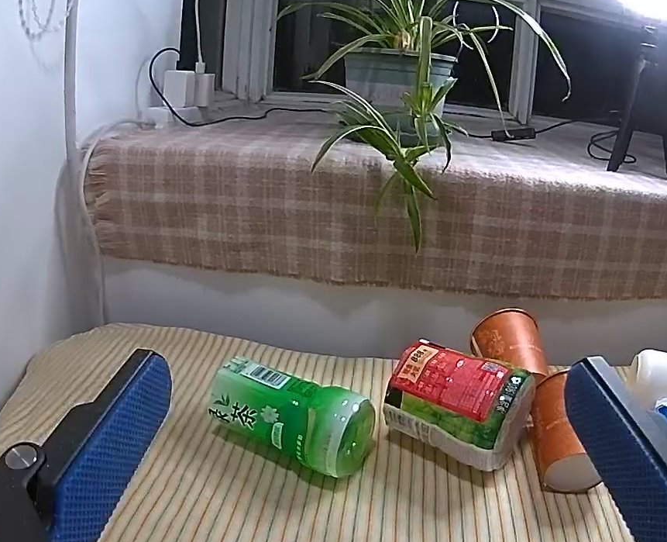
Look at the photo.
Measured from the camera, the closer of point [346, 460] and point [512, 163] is point [346, 460].
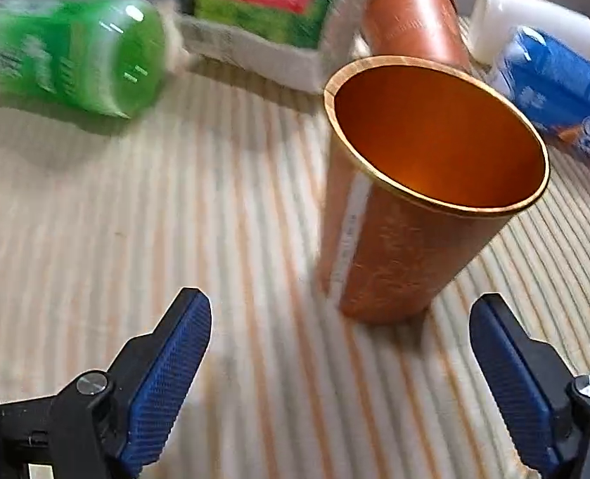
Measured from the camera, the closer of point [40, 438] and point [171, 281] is point [40, 438].
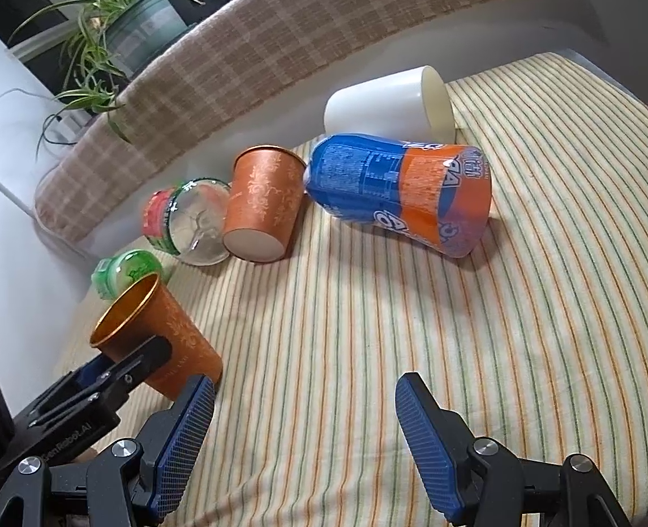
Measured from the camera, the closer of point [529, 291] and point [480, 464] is point [480, 464].
